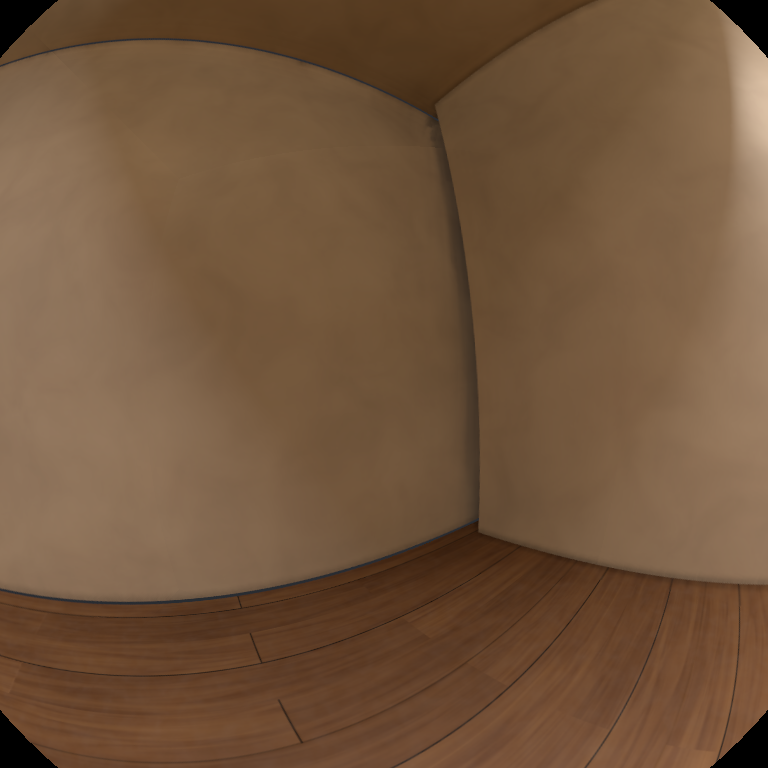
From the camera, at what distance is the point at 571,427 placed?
0.987 m

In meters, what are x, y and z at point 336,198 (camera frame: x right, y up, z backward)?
(-0.210, 0.820, -1.160)

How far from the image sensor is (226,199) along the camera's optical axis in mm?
892

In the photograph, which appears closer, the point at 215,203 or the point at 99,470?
the point at 99,470

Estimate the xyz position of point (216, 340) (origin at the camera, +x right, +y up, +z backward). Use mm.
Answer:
(-545, 142, -879)

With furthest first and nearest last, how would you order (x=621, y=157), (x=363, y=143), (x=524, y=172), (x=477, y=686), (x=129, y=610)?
(x=363, y=143) → (x=524, y=172) → (x=621, y=157) → (x=129, y=610) → (x=477, y=686)

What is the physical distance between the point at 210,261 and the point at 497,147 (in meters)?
1.461

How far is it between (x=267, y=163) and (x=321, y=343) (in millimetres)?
833

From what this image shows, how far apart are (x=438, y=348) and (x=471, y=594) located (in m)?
1.064

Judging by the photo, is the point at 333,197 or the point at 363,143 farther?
the point at 363,143

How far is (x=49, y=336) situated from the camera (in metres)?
0.531

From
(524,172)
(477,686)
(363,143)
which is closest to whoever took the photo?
(477,686)

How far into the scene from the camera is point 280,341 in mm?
1005

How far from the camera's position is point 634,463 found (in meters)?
0.765

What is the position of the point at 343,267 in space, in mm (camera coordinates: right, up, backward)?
(-164, 472, -1162)

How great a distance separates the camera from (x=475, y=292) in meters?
1.379

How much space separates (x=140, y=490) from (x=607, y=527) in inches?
63.02

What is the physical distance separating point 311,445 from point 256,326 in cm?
45.8

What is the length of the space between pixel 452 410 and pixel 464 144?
153.1cm

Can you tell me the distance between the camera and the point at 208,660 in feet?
1.515

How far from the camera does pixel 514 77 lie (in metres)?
0.951

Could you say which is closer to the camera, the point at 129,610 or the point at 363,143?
the point at 129,610

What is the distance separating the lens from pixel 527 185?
1.066 m
